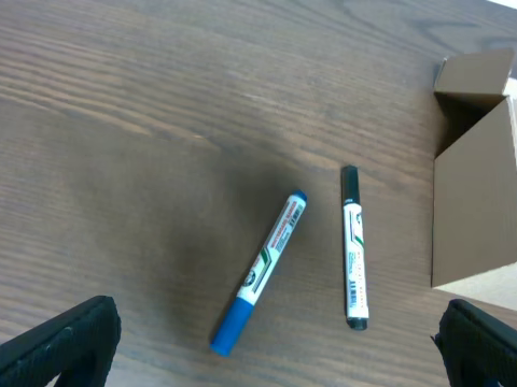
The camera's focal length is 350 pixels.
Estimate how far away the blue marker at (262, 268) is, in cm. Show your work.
Real size ~ 13.7 cm
Endpoints: (217, 353), (303, 193)
Size in the image = sqrt((303 - 217)**2 + (353 - 193)**2) = 182 px
Distance from the camera = focal length * real size / size in the image = 350 * 13.7 / 182 = 26.3 cm
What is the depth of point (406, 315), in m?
0.28
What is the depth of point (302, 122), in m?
0.35
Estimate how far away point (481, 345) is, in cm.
7.7
